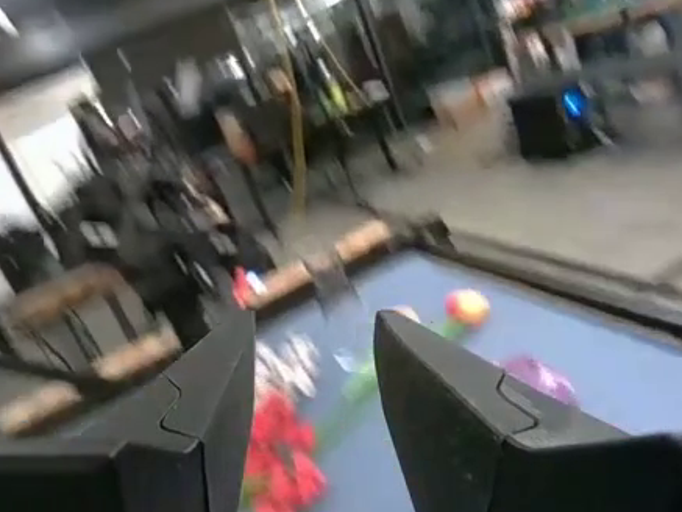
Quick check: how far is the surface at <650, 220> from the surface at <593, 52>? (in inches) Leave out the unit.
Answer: 57
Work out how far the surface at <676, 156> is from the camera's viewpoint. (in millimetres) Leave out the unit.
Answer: 2623
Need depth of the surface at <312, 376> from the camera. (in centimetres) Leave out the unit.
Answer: 50
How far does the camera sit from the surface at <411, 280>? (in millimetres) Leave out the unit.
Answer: 613
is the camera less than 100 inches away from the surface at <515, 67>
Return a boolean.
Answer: false
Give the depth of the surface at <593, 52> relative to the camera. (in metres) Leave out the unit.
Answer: 3.13
